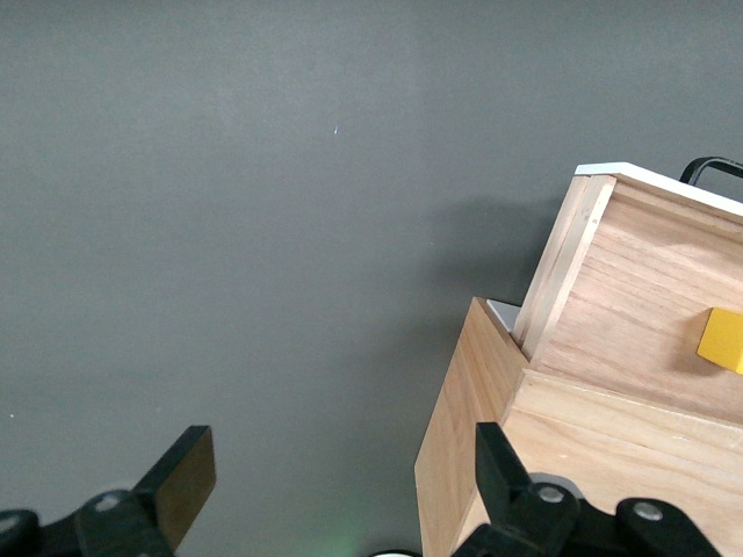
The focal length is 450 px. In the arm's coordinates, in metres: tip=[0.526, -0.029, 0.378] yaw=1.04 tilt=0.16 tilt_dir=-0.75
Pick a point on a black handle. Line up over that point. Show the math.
Black handle: at (698, 165)
Where the gripper would land: (376, 257)
Offset right in the image ≈ 0.274 m
Offset up in the image ≈ 0.100 m
Image right, in the arm's axes = (cos(yaw), sin(yaw)) = (cos(1.04), sin(1.04)) = (0.506, 0.862)
Image up, in the arm's axes = (-sin(yaw), cos(yaw)) = (-0.862, 0.506)
Move = offset right × image right + offset up × image up = 0.274 × (0.506, 0.862) + 0.100 × (-0.862, 0.506) = (0.052, 0.287) m
New position = tip + move = (0.526, -0.029) + (0.052, 0.287) = (0.578, 0.258) m
Distance to move = √(0.052² + 0.287²) = 0.292 m
Already lined up (within 0.02 m)? 0.292 ≥ 0.02, so no
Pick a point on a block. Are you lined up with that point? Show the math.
Block: at (721, 347)
Where the gripper would land: (376, 257)
Offset right in the image ≈ 0.313 m
Offset up in the image ≈ -0.061 m
Image right, in the arm's axes = (cos(yaw), sin(yaw)) = (cos(1.04), sin(1.04)) = (0.506, 0.862)
Image up, in the arm's axes = (-sin(yaw), cos(yaw)) = (-0.862, 0.506)
Move = offset right × image right + offset up × image up = 0.313 × (0.506, 0.862) + (-0.061) × (-0.862, 0.506) = (0.211, 0.239) m
New position = tip + move = (0.526, -0.029) + (0.211, 0.239) = (0.737, 0.210) m
Distance to move = √(0.211² + 0.239²) = 0.319 m
Lined up (within 0.02 m)? 0.319 ≥ 0.02, so no
